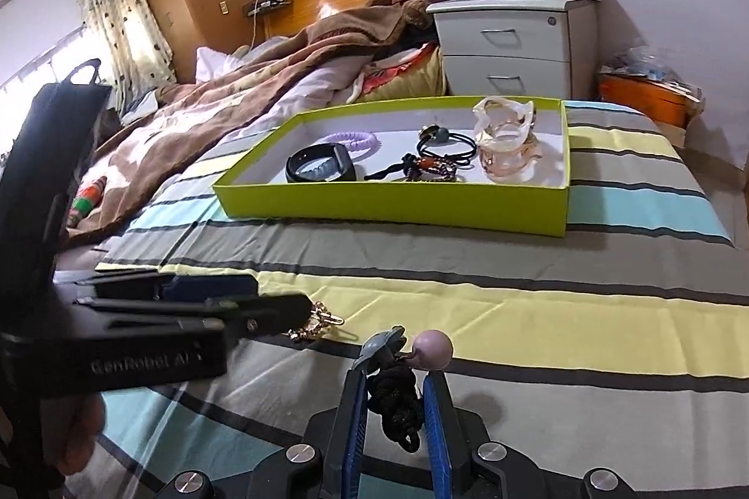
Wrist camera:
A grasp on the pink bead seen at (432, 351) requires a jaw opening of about 1.4 centimeters.
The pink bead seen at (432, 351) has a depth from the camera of 12.5 centimeters.
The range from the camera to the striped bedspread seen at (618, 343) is 14.4 centimeters.
